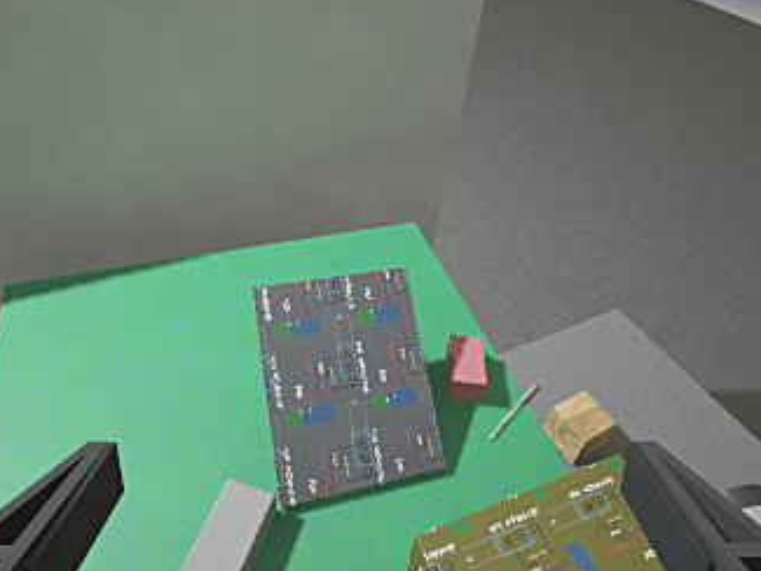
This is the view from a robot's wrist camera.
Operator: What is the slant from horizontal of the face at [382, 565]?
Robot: ~0 degrees
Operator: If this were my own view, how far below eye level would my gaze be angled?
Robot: ~45 degrees
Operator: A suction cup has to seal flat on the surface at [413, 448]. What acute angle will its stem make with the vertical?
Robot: ~32 degrees
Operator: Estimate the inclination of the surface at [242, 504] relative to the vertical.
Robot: ~90 degrees
